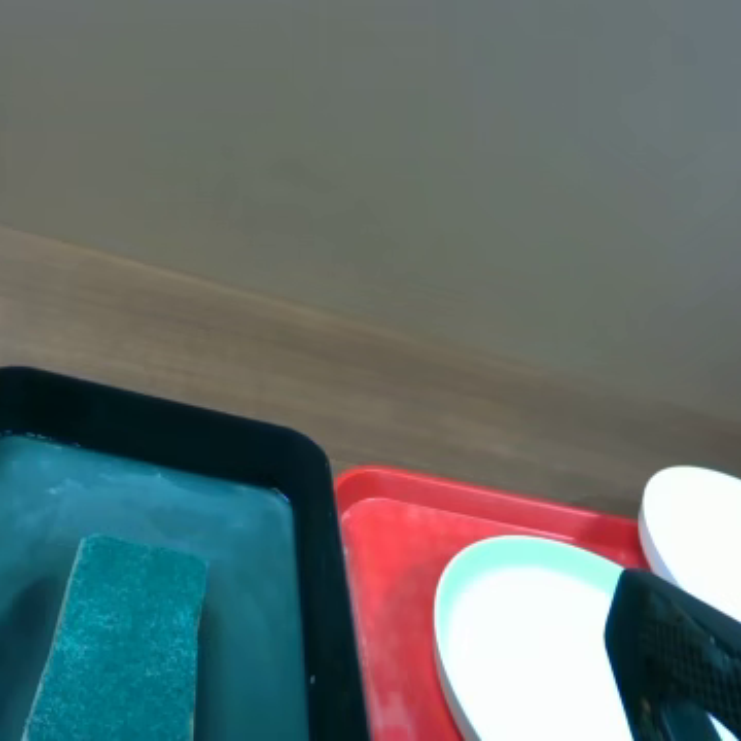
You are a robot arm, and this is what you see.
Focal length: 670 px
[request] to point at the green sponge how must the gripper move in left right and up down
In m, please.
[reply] left by 0.053 metres, down by 0.123 metres
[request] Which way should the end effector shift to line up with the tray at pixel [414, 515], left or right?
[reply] right
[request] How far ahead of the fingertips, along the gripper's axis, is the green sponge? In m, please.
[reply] 0.085 metres
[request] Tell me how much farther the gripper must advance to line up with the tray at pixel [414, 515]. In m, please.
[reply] 0.250 metres
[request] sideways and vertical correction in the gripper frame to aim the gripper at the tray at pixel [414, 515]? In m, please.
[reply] right by 0.082 metres, down by 0.181 metres
